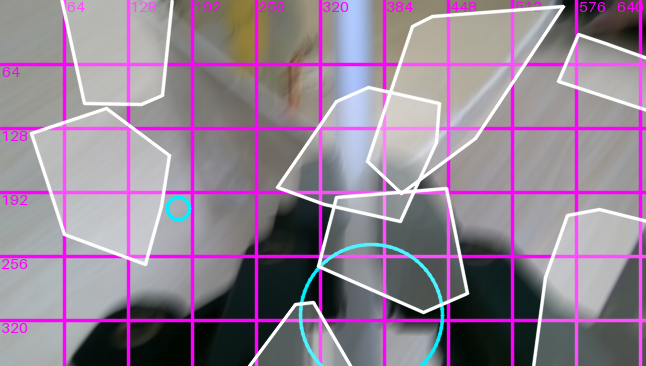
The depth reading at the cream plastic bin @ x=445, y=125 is 147mm.
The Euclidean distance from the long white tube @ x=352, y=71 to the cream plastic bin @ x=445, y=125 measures 53mm.
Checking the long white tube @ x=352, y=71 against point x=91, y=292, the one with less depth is the long white tube @ x=352, y=71.
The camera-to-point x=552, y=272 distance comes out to 277mm.
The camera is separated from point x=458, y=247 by 74mm.
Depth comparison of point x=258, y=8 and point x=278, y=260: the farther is point x=258, y=8.
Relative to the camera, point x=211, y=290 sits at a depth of 254mm.
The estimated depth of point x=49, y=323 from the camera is 239mm.
